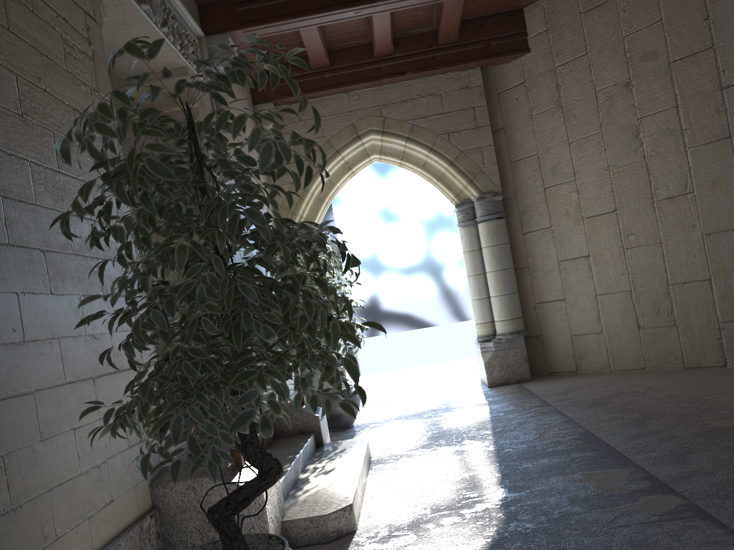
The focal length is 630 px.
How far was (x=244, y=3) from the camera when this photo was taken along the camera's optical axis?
4.35 m

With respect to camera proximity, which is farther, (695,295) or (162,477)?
(695,295)

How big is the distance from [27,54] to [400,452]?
283 cm

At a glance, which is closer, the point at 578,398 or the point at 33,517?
the point at 33,517

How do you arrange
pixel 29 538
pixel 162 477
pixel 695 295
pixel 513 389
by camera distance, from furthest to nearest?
pixel 513 389
pixel 695 295
pixel 162 477
pixel 29 538

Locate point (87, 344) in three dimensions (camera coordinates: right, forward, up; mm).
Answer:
(-914, 2074, -132)

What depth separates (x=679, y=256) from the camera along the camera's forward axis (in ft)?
16.3

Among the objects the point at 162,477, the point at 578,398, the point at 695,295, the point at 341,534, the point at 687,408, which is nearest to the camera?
the point at 162,477

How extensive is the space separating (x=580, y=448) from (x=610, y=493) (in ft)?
2.41

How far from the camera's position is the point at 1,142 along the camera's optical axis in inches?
70.6

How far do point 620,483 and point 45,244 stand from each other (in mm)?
2334

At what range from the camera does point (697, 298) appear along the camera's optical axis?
4.93 meters

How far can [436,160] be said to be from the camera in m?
5.96

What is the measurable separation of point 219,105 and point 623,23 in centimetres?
327

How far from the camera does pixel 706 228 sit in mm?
4813

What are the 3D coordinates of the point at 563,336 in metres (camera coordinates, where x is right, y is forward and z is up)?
(1.80, 5.81, -0.29)

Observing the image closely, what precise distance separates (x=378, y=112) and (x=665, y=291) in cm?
296

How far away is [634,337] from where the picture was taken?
5324 millimetres

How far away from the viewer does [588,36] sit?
17.4 feet

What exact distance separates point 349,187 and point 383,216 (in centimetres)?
55

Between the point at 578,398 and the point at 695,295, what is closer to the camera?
the point at 578,398

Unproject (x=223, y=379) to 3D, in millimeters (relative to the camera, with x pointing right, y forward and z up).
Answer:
(-328, 1459, -172)

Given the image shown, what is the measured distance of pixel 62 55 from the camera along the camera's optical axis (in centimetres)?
225
